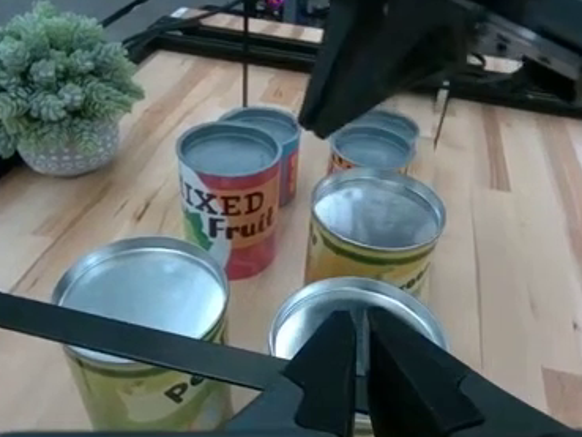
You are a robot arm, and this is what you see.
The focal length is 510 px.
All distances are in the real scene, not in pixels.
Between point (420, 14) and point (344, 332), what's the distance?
6.7 inches

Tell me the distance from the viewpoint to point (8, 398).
12.6 inches

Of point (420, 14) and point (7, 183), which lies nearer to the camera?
point (420, 14)

